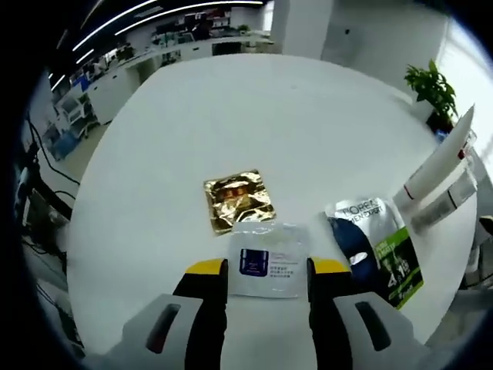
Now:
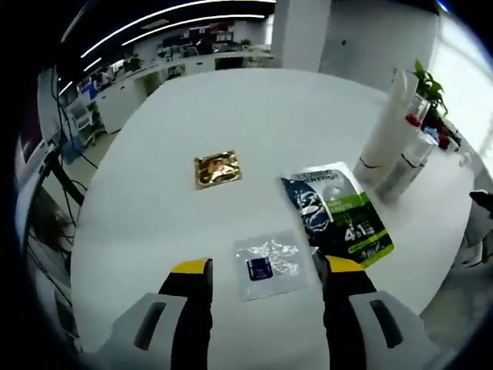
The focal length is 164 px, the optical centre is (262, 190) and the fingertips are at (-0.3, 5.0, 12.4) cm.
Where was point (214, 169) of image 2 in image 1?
[235, 202]
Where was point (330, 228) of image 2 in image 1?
[376, 275]
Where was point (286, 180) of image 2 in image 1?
[333, 220]
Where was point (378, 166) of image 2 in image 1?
[420, 198]
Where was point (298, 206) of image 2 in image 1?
[347, 254]
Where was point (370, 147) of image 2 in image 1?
[420, 179]
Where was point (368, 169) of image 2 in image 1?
[410, 200]
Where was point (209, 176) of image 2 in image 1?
[230, 214]
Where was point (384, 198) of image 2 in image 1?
[419, 229]
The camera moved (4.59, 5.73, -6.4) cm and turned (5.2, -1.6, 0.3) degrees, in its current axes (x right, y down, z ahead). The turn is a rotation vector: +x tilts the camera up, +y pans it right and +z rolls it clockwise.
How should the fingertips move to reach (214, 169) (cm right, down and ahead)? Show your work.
Match in image 1: (235, 202)
Lens distortion: small
Without the rotation = (235, 202) rotated by (-5.2, 1.6, -0.3) degrees = (240, 217)
Shift in y = 217 - 169 = 48 px
Pixels from centre = 217 - 190 = 27 px
Depth = (focal length × move down - pixels from centre × move ahead) / shift = (164 × 5.73 - 27 × (-6.4)) / 48 = (939.72 - (-172.8)) / 48 = 1112.52 / 48 = 23.2 cm
Right of the camera ≈ -7.0 cm
Down from the camera ≈ -3.0 cm
From the fingertips = (right, down, depth) - fingertips = (-7.0, -3.0, 23.2) - (-0.3, 5.0, 12.4) = (-6.7, -8.0, 10.8) cm
Between the fingers? no
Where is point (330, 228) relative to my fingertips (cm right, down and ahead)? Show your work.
Match in image 1: (376, 275)
Lens distortion: too large to triangulate
Estimated depth ≈ 17.3 cm
Right of the camera ≈ 7.8 cm
Down from the camera ≈ 4.4 cm
From the fingertips = (right, down, depth) - fingertips = (7.8, 4.4, 17.3) - (-0.3, 5.0, 12.4) = (8.1, -0.6, 4.9) cm
Between the fingers? no
